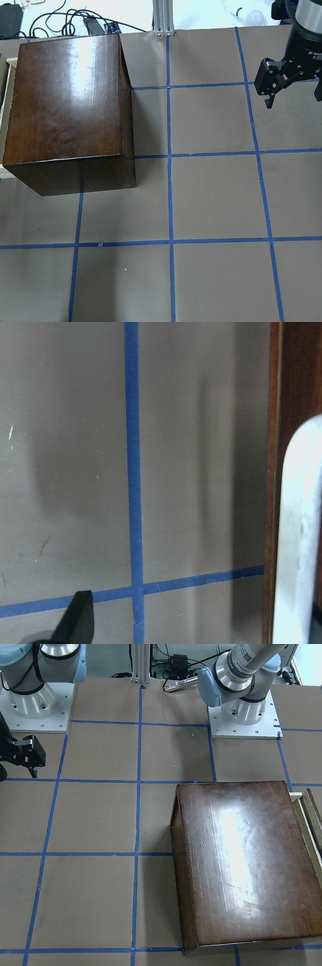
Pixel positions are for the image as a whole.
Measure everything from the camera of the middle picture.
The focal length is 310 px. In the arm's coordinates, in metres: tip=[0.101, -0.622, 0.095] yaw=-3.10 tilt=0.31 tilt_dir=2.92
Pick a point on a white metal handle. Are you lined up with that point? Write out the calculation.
White metal handle: at (297, 523)
Going straight down, the gripper lands at: (140, 531)
Error right in the picture ≈ 0.034 m
Error up in the picture ≈ 0.046 m
Picture right, in the arm's axes = (cos(yaw), sin(yaw)) = (cos(-3.10), sin(-3.10)) = (-0.999, -0.042)
Picture up, in the arm's axes = (-sin(yaw), cos(yaw)) = (0.042, -0.999)
Move = error right × picture right + error up × picture up = 0.034 × (-0.999, -0.042) + 0.046 × (0.042, -0.999) = (-0.032, -0.047) m
Goal = tip + move = (0.101, -0.622) + (-0.032, -0.047) = (0.069, -0.669) m
Distance to move = √((-0.032)² + (-0.047)²) = 0.057 m
Lined up (within 0.02 m)? 0.057 ≥ 0.02, so no
